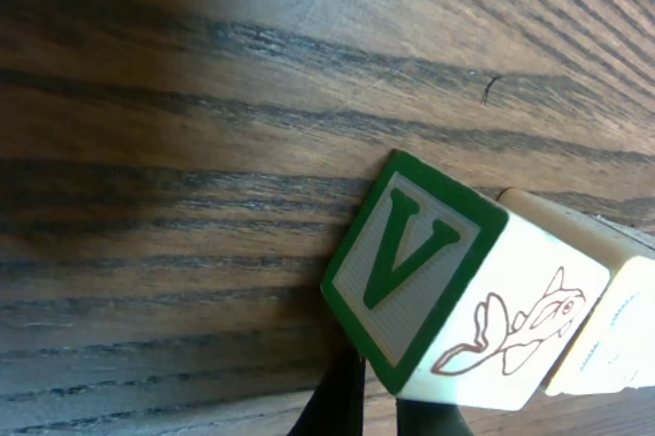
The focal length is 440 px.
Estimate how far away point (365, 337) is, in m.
0.067
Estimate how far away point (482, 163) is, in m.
0.089
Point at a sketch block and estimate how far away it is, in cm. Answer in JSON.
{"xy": [461, 292], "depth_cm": 5.7}
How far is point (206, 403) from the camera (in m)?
0.084
